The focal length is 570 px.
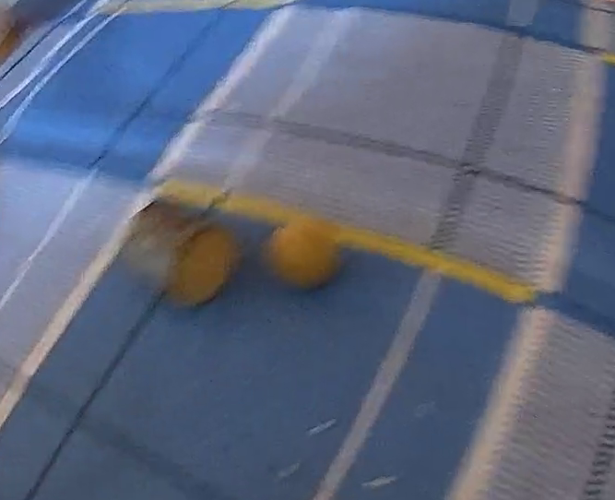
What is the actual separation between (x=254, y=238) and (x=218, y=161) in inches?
2.01

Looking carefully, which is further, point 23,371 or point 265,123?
point 265,123

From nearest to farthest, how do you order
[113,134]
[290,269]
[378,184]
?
[290,269], [378,184], [113,134]

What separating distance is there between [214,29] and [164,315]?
0.663 feet

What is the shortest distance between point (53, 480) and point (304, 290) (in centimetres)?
11.6

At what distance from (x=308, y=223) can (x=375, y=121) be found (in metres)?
0.077

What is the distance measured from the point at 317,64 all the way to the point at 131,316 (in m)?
0.162

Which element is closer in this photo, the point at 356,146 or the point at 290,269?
the point at 290,269

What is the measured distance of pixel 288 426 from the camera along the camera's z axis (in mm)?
176

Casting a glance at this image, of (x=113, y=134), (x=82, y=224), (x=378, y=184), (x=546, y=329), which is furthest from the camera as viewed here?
(x=113, y=134)

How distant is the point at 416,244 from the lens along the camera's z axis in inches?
8.23

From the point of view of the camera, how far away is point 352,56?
0.284m

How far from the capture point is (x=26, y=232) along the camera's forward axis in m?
0.260

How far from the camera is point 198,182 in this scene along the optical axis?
0.825 ft

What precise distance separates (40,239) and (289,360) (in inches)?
5.70

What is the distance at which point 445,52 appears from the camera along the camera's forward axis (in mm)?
272

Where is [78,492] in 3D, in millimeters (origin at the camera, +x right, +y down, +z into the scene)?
(-79, 83, 173)

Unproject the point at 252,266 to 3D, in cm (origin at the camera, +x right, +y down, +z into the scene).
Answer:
(-2.1, 0.6, 21.8)

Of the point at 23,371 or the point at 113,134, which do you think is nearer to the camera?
the point at 23,371

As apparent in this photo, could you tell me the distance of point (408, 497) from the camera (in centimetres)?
15.5

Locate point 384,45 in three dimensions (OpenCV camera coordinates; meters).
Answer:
(0.044, -0.108, 0.284)

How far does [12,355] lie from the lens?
216 millimetres

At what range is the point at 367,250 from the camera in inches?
8.33
